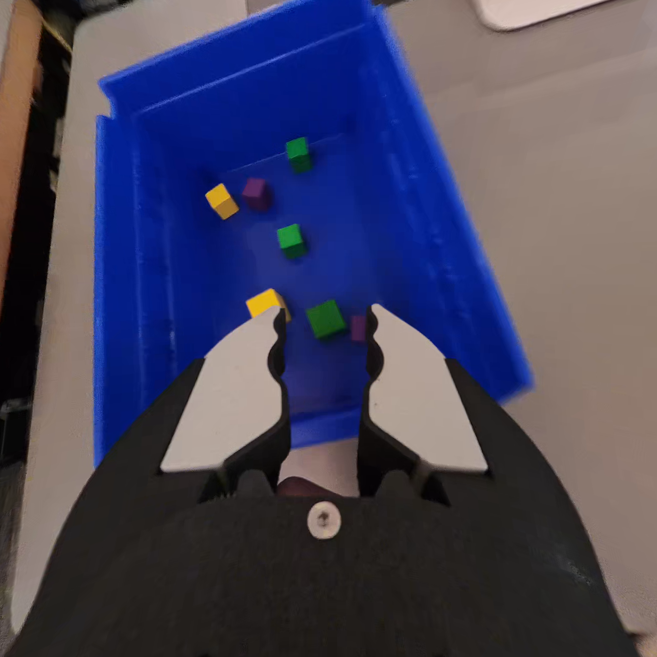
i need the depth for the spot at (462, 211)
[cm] Close to 13.7 centimeters.
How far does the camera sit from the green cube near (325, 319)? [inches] It's about 8.5 inches away.
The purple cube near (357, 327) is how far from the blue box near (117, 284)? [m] I'd say 0.166 meters.
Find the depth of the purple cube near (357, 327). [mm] 215 millimeters, roughly.
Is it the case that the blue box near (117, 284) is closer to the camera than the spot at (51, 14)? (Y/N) Y
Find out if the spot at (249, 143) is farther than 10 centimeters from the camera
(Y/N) Y
